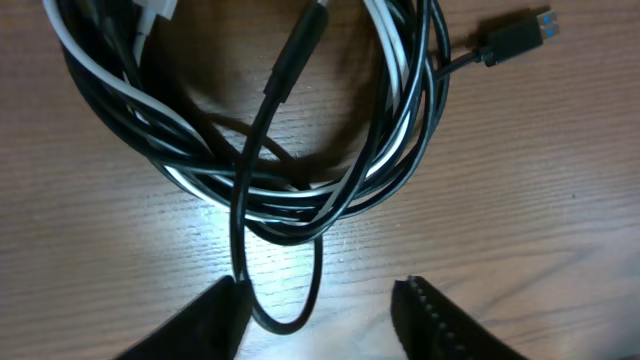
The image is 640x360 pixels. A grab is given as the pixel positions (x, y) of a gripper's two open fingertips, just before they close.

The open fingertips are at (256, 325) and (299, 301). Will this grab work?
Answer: Yes

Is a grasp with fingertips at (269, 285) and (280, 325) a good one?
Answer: No

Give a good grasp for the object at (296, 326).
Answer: [[256, 325], [298, 298]]

